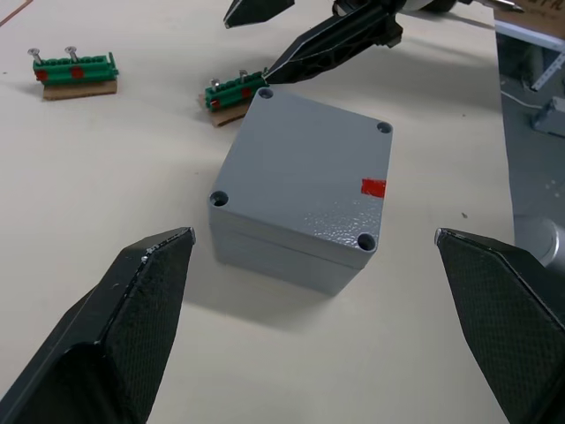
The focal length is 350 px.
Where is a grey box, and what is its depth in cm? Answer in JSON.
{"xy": [297, 196], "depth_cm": 14.9}
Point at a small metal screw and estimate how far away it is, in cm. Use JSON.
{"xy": [33, 52], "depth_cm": 21.5}
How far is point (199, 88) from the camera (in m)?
0.26
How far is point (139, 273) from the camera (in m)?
0.07
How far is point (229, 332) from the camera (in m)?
0.17
